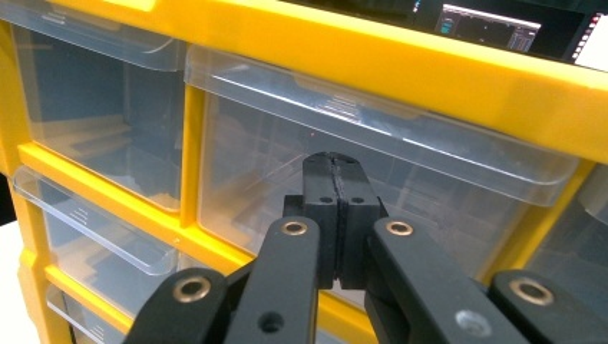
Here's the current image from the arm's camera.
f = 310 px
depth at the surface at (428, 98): 0.080 m
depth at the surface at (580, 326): 0.050 m
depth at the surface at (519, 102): 0.072 m
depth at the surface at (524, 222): 0.089 m
